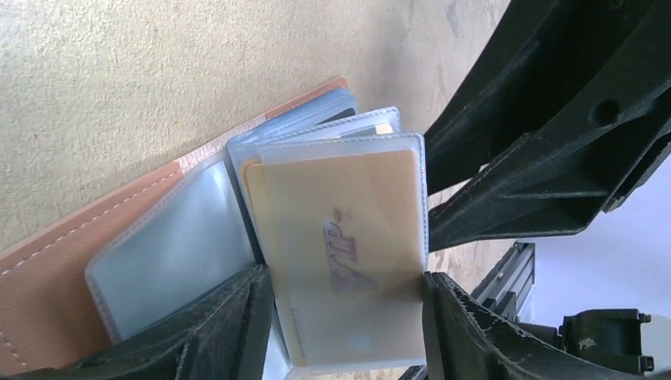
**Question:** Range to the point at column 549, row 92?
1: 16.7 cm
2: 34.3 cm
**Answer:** 1

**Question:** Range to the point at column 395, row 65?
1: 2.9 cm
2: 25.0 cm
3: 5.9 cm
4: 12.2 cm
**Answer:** 2

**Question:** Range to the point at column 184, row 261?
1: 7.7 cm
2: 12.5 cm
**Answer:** 2

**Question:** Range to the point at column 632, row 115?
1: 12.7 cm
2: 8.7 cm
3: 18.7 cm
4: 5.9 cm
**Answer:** 1

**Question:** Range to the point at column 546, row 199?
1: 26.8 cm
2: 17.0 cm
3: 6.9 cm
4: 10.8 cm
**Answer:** 2

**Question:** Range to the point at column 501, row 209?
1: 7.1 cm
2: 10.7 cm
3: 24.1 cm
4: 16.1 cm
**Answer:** 4

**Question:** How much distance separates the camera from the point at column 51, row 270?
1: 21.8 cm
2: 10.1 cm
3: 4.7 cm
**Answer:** 2

